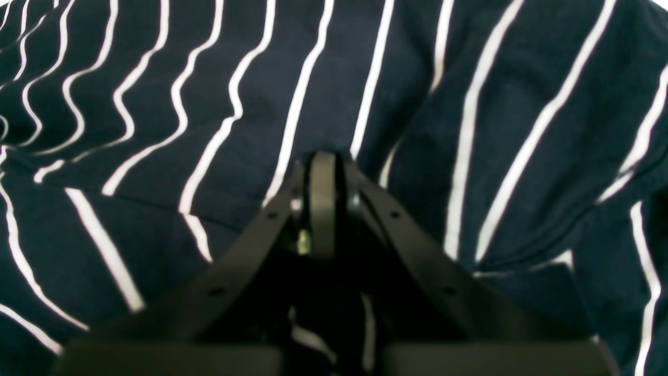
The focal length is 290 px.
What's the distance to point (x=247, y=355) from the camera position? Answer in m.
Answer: ~0.040 m.
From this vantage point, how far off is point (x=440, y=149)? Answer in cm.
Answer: ~10.6 cm.
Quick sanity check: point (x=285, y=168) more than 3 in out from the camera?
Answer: Yep.
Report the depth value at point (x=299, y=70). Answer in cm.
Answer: ~12.5 cm.
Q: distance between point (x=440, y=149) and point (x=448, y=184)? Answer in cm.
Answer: ~1.3 cm.
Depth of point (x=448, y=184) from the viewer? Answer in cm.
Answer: ~10.4 cm.
